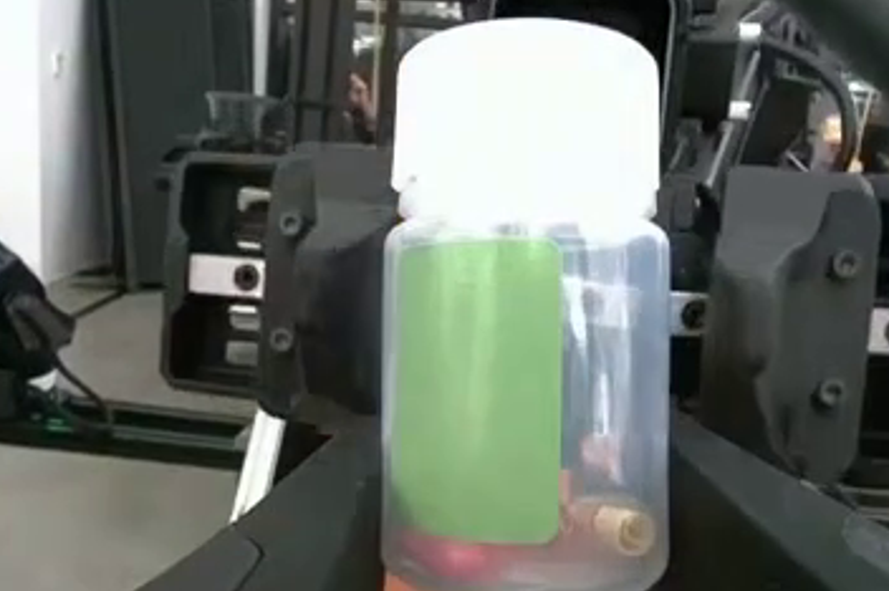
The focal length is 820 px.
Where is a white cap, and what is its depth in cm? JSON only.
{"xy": [526, 97], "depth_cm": 9.0}
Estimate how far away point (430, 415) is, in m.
0.088
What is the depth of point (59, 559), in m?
2.023
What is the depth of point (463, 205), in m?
0.090
